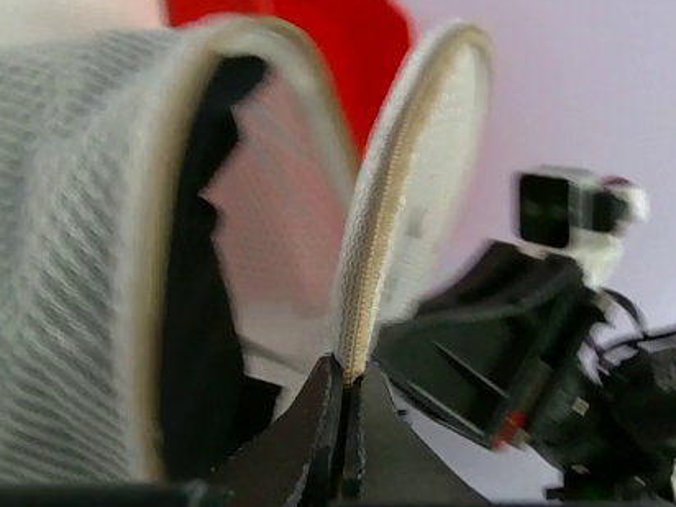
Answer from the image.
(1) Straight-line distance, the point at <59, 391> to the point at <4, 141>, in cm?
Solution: The distance from the point at <59, 391> to the point at <4, 141> is 5.9 centimeters.
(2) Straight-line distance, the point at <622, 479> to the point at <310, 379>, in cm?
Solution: The distance from the point at <622, 479> to the point at <310, 379> is 31.5 centimeters.
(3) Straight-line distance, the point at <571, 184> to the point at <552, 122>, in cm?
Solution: The distance from the point at <571, 184> to the point at <552, 122> is 45.9 centimeters.
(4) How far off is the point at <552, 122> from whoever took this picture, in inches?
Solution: From the viewpoint of this photo, the point at <552, 122> is 30.0 inches away.
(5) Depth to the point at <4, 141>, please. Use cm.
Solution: From the lens, the point at <4, 141> is about 15.3 centimeters away.
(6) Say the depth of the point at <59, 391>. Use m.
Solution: Along the camera's viewing axis, the point at <59, 391> is 0.150 meters out.
